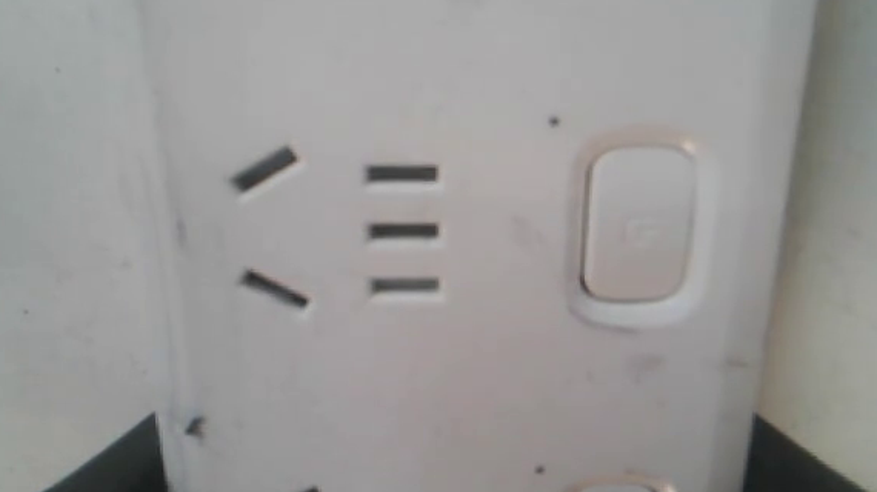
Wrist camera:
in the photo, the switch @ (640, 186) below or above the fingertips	above
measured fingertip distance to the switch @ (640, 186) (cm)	6.9
